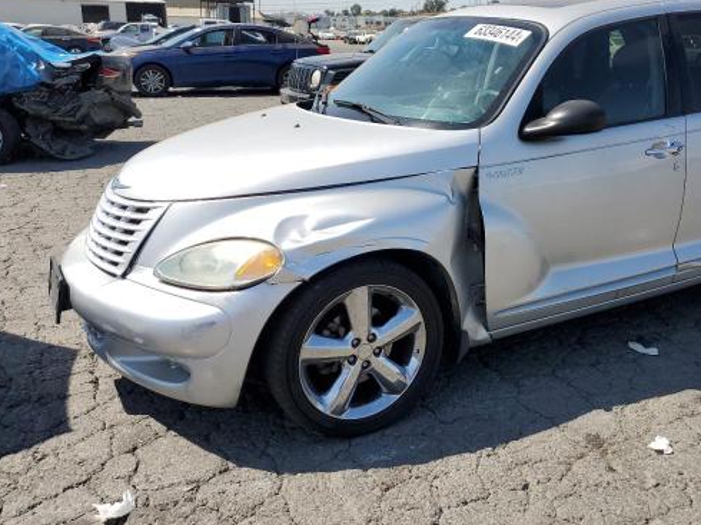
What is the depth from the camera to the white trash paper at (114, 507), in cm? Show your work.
Edge pixels: (93, 516), (136, 497)
Actual span parallel to the image plane ≈ 16.5 cm
Apparent span = √((136 - 93)² + (516 - 497)²) = 47 px
Focal length ≈ 780 px
Distance = focal length × actual span / apparent span = 780 × 16.5 / 47 = 273.8 cm
